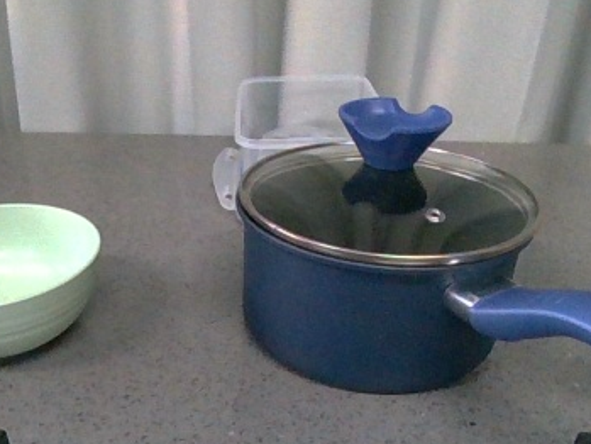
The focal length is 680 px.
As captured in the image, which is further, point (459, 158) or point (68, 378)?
point (459, 158)

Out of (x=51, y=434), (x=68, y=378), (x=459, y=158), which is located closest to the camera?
(x=51, y=434)

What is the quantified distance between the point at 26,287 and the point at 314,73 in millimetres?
419

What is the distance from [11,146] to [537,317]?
60.5cm

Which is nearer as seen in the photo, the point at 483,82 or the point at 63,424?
the point at 63,424

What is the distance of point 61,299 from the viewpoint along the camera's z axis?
1.178 feet

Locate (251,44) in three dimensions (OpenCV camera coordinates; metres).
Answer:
(-0.048, -0.187, 0.742)

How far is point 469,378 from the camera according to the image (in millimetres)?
389

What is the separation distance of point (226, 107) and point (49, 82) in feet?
0.649

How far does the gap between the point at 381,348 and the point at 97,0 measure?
0.550m

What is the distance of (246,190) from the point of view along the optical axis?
39.4 centimetres

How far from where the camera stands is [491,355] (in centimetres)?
41.1

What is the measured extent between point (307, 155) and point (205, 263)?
0.116 metres

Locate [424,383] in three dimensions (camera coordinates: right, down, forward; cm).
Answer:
(7.0, 8.9, 37.0)

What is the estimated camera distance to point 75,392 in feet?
1.165

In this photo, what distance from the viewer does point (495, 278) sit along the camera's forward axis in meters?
0.350

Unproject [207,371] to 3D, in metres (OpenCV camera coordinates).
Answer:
(-0.051, 0.086, 0.380)

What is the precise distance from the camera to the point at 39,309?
13.74 inches

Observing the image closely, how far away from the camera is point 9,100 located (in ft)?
2.535

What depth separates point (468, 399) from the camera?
0.372 metres

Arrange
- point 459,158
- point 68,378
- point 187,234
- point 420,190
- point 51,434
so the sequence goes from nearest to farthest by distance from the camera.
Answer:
1. point 51,434
2. point 68,378
3. point 420,190
4. point 459,158
5. point 187,234

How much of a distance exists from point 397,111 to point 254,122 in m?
0.359

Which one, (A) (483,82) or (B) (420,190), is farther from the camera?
(A) (483,82)
